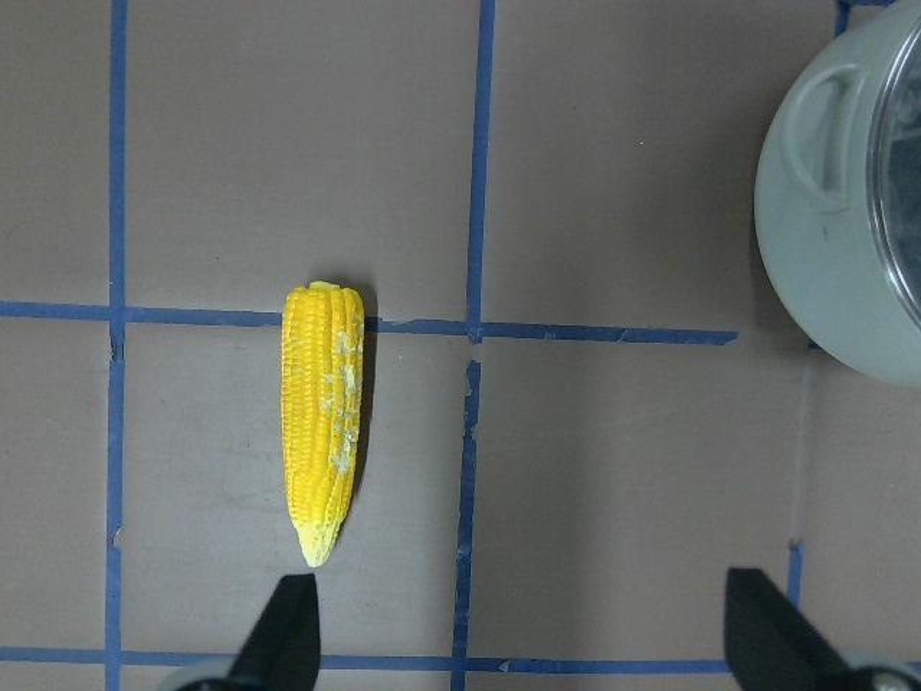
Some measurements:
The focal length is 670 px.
A puck slides from the lid horizontally toward the left border of the image. Will it go over the image's central vertical line? Answer in JSON.
Answer:
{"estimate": "yes"}
Which side should I shove the lid from, left or right, so it slides out of the frame across the more distant side edge? Answer in JSON.
Answer:
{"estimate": "right"}
In standard image coordinates, where y grows downward, which of the corn or the lid has the smaller y value? Answer in JSON.
Answer:
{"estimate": "the lid"}
